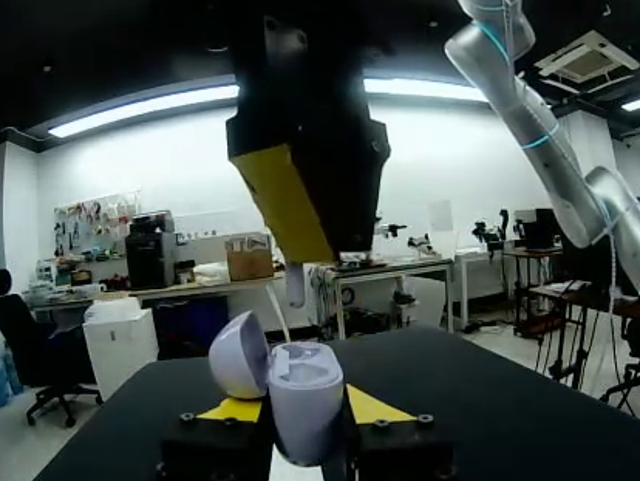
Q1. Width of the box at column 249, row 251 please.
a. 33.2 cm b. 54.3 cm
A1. a

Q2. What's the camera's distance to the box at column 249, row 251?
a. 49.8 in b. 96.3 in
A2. b

